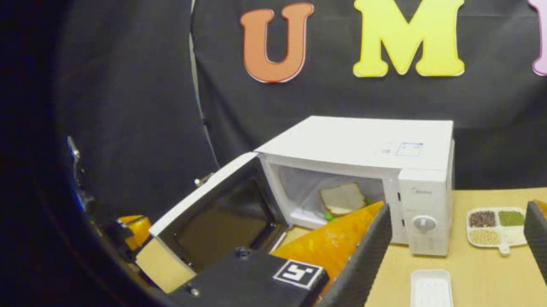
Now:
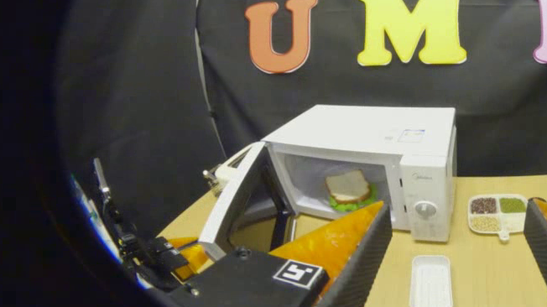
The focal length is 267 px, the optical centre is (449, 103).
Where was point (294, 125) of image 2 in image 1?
[289, 136]
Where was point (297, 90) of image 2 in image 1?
[291, 100]
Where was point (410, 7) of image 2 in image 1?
[408, 18]
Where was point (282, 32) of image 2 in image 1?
[277, 40]
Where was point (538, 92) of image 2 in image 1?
[537, 105]
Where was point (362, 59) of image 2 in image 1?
[357, 70]
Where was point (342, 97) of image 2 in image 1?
[338, 109]
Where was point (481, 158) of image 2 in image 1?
[479, 171]
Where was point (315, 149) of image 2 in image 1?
[309, 161]
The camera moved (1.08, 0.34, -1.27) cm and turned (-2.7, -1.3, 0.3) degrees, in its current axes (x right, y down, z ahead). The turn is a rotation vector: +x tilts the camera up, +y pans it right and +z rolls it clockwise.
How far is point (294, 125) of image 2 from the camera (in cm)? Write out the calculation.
In image 1: (289, 136)
Lens distortion: too large to triangulate
Depth ~ 58.1 cm
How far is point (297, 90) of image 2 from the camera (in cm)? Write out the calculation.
In image 1: (291, 100)
Lens distortion: too large to triangulate
Depth ~ 86.1 cm
